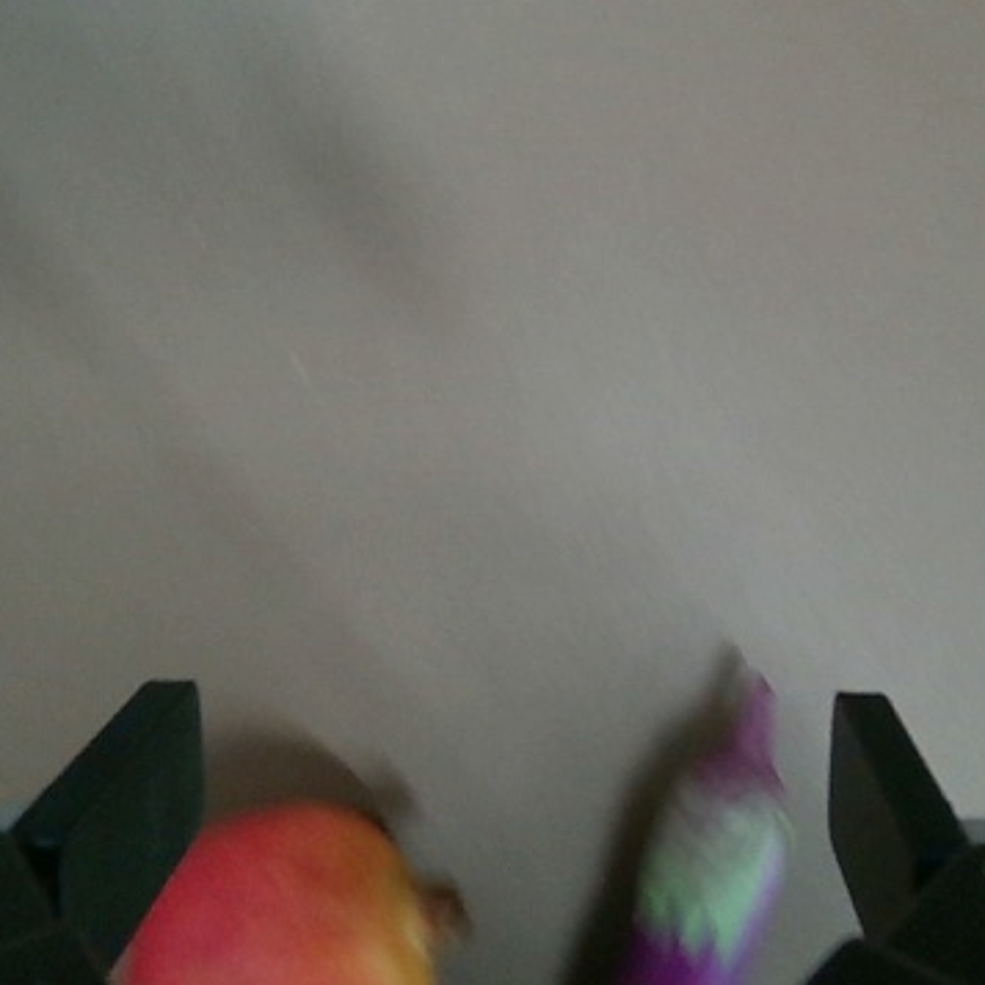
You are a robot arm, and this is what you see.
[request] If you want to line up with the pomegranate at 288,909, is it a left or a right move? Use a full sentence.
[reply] Relative to my fingers, the pomegranate at 288,909 is on my left.
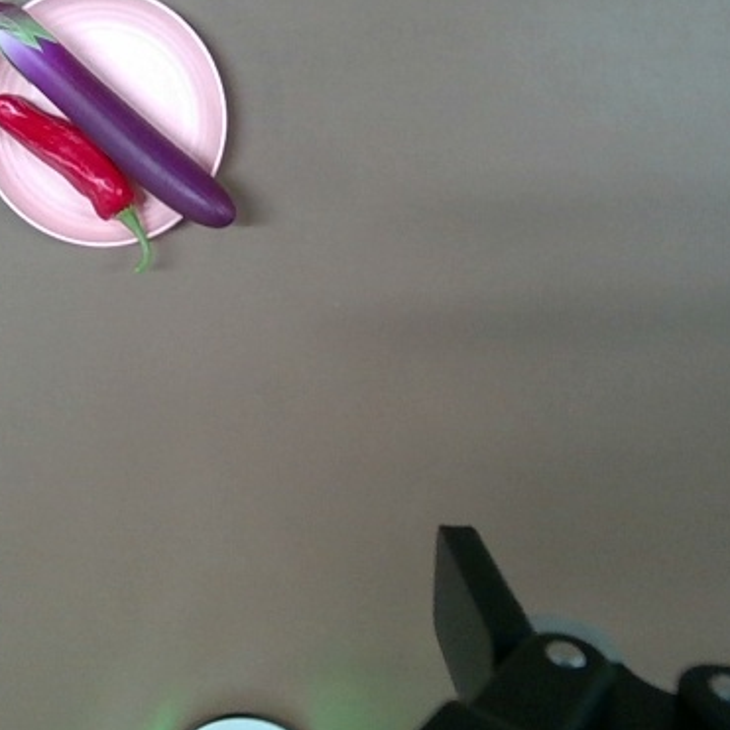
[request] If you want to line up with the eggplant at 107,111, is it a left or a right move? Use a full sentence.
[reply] Relative to my fingers, the eggplant at 107,111 is on my left.
